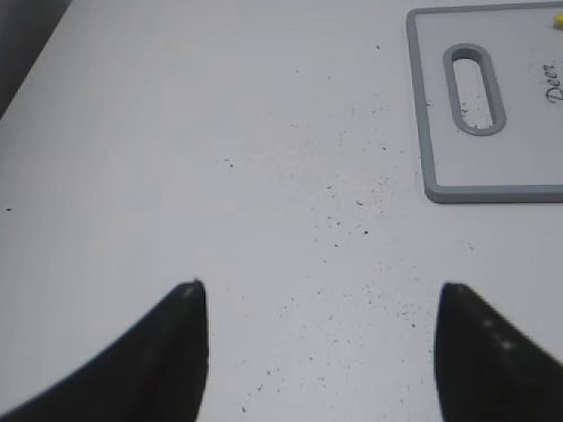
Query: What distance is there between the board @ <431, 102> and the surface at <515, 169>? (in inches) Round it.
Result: Somewhere around 4 in.
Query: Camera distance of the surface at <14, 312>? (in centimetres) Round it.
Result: Around 39 cm.
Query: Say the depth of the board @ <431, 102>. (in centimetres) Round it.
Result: Roughly 45 cm from the viewpoint.
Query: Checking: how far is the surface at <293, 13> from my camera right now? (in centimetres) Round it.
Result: Somewhere near 55 cm.
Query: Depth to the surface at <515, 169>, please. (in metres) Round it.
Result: 0.40 m, roughly.
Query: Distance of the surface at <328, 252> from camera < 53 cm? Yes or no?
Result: Yes
